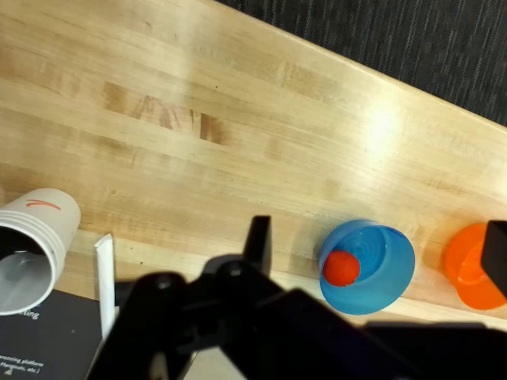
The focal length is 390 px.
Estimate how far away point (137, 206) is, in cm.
41.2
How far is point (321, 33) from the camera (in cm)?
139.2
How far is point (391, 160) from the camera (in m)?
0.47
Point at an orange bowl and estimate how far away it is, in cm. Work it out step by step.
Pixel: (457, 259)
Endpoints: (459, 230), (481, 310)
Size in the image = √((481 - 459)² + (310 - 230)²) = 83 px
Real size ≈ 11.2 cm
Distance from the camera = focal length · real size / size in the image = 390 · 11.2 / 83 = 52.6 cm
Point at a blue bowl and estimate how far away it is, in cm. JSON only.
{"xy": [379, 292], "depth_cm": 49.4}
